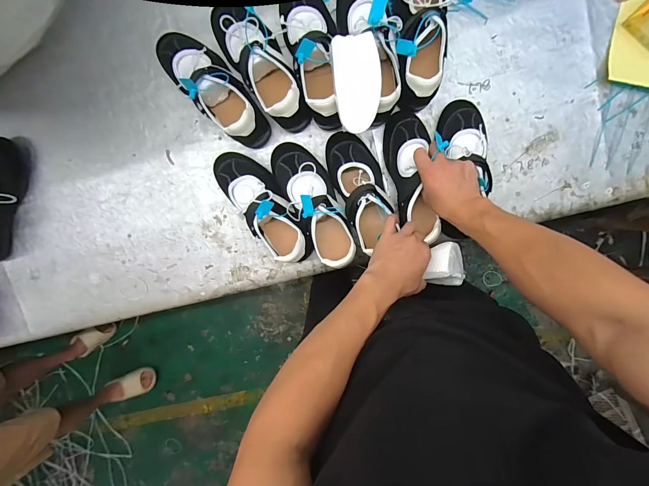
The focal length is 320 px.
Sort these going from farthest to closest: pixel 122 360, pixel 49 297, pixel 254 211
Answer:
pixel 122 360, pixel 49 297, pixel 254 211

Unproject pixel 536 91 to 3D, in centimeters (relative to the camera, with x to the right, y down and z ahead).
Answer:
(39.7, -28.3, 59.8)

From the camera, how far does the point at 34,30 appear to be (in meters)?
0.554

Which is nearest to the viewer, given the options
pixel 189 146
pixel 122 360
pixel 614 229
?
pixel 189 146

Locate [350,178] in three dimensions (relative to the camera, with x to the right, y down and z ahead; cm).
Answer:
(4.9, -12.2, 60.3)

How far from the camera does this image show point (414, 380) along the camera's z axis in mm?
289

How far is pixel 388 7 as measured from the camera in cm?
57.3

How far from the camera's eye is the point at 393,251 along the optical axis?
473mm

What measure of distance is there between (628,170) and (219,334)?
1509mm

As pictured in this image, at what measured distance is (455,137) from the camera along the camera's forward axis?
0.560 meters

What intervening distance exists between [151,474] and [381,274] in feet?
6.254

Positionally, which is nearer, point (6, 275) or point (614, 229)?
point (6, 275)

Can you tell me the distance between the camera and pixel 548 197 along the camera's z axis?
627mm

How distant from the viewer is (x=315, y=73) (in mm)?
569

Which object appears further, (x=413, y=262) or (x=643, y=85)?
(x=643, y=85)

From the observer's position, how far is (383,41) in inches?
19.88

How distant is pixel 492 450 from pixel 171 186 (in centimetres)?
64.7

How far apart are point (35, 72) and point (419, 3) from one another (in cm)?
72.5

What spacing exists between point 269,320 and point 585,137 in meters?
1.241

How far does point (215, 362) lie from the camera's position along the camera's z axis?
1.453m

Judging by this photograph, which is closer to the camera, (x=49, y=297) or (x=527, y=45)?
(x=527, y=45)

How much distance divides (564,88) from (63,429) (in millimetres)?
2275

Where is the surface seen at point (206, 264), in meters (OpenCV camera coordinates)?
(-0.243, 0.044, 0.661)
